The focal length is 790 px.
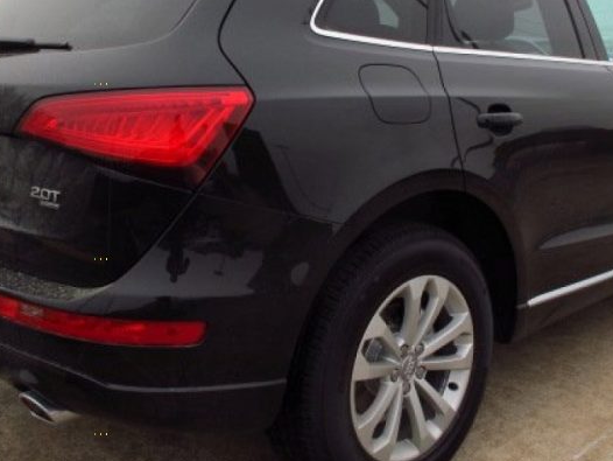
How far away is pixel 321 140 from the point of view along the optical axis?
1.87m

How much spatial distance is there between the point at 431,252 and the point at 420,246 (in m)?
0.05

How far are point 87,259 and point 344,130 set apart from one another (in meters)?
0.67

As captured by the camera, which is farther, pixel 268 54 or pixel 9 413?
pixel 9 413

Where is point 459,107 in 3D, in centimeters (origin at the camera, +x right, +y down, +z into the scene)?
(44, -35, 222)

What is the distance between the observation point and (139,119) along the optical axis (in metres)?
1.73

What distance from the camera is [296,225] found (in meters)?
1.83

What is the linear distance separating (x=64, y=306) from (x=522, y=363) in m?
2.04

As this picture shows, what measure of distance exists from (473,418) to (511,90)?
1012 mm

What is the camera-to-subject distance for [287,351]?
6.21 feet

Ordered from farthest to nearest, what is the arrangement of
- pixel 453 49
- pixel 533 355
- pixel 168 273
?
1. pixel 533 355
2. pixel 453 49
3. pixel 168 273

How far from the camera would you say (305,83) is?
188cm

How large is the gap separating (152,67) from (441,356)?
3.82 feet

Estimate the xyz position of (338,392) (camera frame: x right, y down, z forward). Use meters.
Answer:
(0.08, 0.40, 1.98)

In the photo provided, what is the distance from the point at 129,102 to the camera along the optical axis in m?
1.74

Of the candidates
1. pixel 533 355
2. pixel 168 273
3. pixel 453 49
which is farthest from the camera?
pixel 533 355

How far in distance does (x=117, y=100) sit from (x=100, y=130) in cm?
7

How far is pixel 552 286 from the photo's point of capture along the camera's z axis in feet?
8.86

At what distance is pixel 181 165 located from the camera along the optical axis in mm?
1712

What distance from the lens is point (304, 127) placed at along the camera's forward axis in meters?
1.84

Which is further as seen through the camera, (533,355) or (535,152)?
(533,355)

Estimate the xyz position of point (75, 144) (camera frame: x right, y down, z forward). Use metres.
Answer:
(-0.51, -0.19, 1.76)

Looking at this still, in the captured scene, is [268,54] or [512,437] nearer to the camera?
[268,54]
